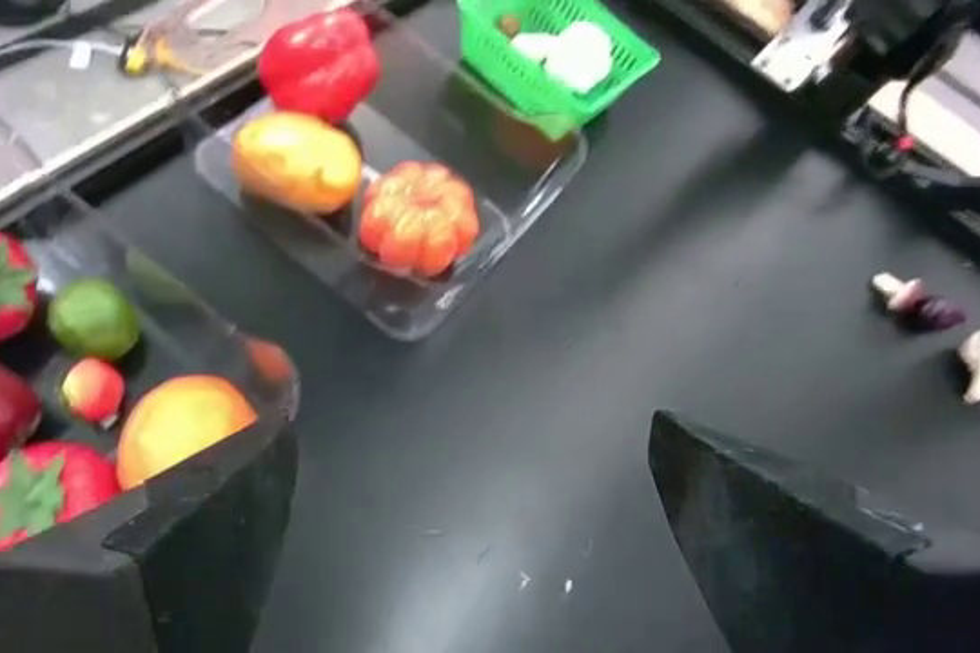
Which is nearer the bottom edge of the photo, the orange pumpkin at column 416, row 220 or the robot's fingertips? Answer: the robot's fingertips
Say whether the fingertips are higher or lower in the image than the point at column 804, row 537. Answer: higher
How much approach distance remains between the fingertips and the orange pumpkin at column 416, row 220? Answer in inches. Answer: 11.6 inches
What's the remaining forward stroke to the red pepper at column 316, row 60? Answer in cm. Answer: 35.3 centimetres
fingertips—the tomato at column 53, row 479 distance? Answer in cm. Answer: 25.7 centimetres
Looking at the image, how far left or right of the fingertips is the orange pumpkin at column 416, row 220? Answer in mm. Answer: 17 millimetres left
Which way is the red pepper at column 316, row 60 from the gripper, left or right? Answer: left
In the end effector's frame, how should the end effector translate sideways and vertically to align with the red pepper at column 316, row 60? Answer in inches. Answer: 3.4 inches left, 3.7 inches up
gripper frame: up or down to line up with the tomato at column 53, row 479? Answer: down
